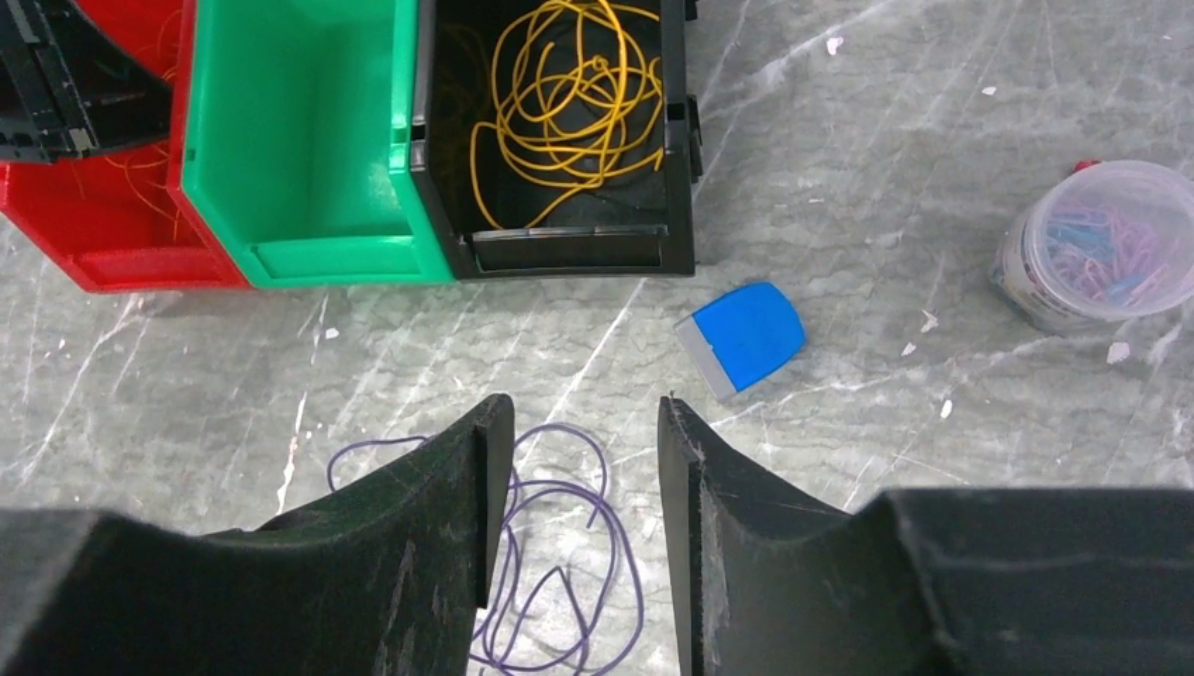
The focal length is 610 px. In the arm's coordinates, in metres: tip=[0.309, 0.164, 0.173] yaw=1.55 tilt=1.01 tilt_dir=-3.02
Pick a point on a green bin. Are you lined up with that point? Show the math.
Green bin: at (313, 211)
Going straight down, the gripper lands at: (670, 412)
Error right in the picture ~ -0.208 m
Error up in the picture ~ 0.117 m
Picture right, in the arm's axes = (cos(yaw), sin(yaw)) = (cos(1.55), sin(1.55)) = (0.021, 1.000)
Picture up, in the arm's axes = (-sin(yaw), cos(yaw)) = (-1.000, 0.021)
Move = error right * picture right + error up * picture up = -0.208 * (0.021, 1.000) + 0.117 * (-1.000, 0.021) = (-0.121, -0.206) m
Target = tip + move = (0.309, 0.164) + (-0.121, -0.206) = (0.188, -0.042) m
Distance to move = sqrt((-0.121)**2 + (-0.206)**2) = 0.239 m
Lined up (within 0.02 m)? 0.239 >= 0.02, so no
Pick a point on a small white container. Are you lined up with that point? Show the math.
Small white container: at (1091, 268)
Going straight down, the gripper lands at: (670, 412)
Error right in the picture ~ 0.169 m
Error up in the picture ~ 0.055 m
Picture right, in the arm's axes = (cos(yaw), sin(yaw)) = (cos(1.55), sin(1.55)) = (0.021, 1.000)
Picture up, in the arm's axes = (-sin(yaw), cos(yaw)) = (-1.000, 0.021)
Move = error right * picture right + error up * picture up = 0.169 * (0.021, 1.000) + 0.055 * (-1.000, 0.021) = (-0.051, 0.170) m
Target = tip + move = (0.309, 0.164) + (-0.051, 0.170) = (0.258, 0.334) m
Distance to move = sqrt((-0.051)**2 + 0.170**2) = 0.177 m
Lined up (within 0.02 m)? 0.177 >= 0.02, so no
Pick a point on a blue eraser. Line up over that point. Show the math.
Blue eraser: at (739, 334)
Going straight down, the gripper lands at: (670, 412)
Error right in the picture ~ 0.035 m
Error up in the picture ~ 0.037 m
Picture right, in the arm's axes = (cos(yaw), sin(yaw)) = (cos(1.55), sin(1.55)) = (0.021, 1.000)
Picture up, in the arm's axes = (-sin(yaw), cos(yaw)) = (-1.000, 0.021)
Move = error right * picture right + error up * picture up = 0.035 * (0.021, 1.000) + 0.037 * (-1.000, 0.021) = (-0.036, 0.036) m
Target = tip + move = (0.309, 0.164) + (-0.036, 0.036) = (0.273, 0.200) m
Distance to move = sqrt((-0.036)**2 + 0.036**2) = 0.051 m
Lined up to begin with (within 0.02 m)? 0.051 >= 0.02, so no
